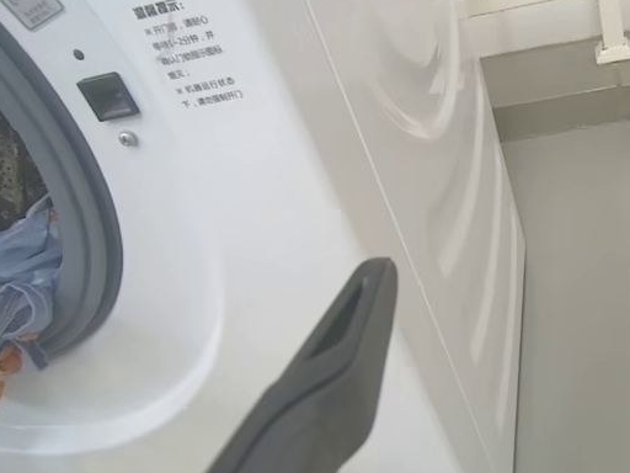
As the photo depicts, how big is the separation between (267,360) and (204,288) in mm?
57

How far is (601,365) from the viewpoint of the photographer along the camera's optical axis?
2.045ft

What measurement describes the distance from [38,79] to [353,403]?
11.99 inches

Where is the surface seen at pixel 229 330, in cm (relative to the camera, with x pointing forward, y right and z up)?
(38.7, -4.8, -5.5)

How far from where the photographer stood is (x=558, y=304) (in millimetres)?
726

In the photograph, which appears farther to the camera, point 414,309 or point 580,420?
point 580,420

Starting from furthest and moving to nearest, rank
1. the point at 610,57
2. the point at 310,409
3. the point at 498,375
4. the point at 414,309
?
the point at 610,57
the point at 498,375
the point at 414,309
the point at 310,409

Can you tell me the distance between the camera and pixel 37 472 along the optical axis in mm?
562

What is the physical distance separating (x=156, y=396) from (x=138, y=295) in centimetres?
9.5

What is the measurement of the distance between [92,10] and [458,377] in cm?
31.4

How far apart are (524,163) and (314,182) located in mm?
816

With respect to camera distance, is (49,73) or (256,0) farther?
(49,73)

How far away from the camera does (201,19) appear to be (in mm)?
268

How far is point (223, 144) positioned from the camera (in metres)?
0.303

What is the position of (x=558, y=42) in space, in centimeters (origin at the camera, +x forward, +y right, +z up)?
(117.5, 48.9, 40.7)

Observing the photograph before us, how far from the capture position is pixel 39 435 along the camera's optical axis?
544mm

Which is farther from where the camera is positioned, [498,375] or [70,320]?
[498,375]

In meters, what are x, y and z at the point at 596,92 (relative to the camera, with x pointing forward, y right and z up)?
(1.000, 0.490, 0.260)

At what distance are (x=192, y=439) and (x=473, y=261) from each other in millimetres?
256

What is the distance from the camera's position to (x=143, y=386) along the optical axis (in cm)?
47.7

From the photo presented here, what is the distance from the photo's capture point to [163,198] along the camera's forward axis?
0.362 metres

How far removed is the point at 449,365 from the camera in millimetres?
424

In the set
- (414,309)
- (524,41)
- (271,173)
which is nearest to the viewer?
(271,173)
